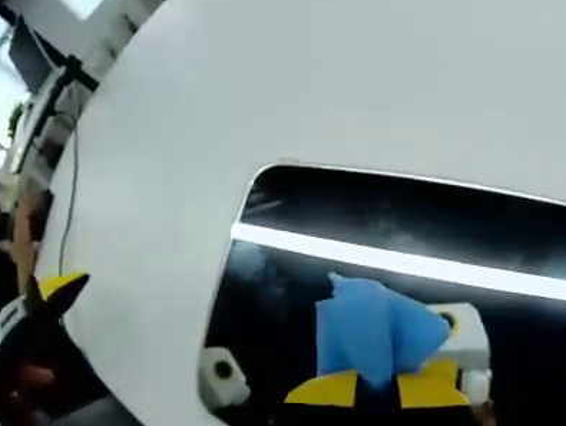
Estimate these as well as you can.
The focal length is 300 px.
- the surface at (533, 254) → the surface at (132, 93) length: 523 millimeters.
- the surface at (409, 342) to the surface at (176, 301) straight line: 166 millimeters.
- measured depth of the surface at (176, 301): 206 millimeters.
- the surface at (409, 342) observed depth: 99 millimeters.
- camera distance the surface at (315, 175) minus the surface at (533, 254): 74 millimeters.
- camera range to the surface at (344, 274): 148 millimeters.
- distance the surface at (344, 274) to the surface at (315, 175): 62 millimeters.
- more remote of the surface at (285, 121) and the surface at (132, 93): The surface at (132, 93).
